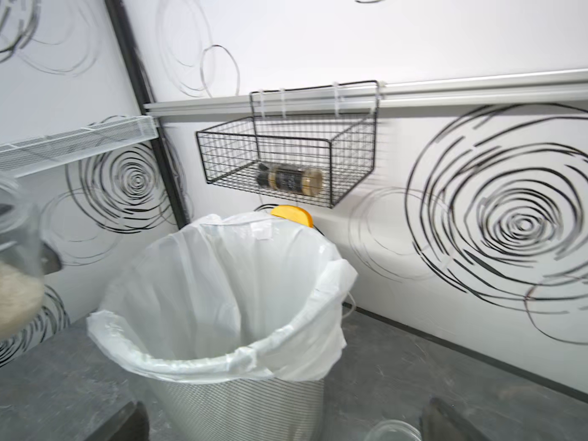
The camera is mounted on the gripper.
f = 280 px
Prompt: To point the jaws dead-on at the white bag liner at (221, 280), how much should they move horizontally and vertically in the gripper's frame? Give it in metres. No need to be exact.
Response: It's 0.10 m left and 0.15 m down in the gripper's frame.

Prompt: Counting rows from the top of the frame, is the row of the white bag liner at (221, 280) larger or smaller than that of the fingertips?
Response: The row number is smaller for the white bag liner at (221, 280).

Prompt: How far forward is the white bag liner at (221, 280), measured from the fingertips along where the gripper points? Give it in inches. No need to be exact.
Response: Something like 12 in.

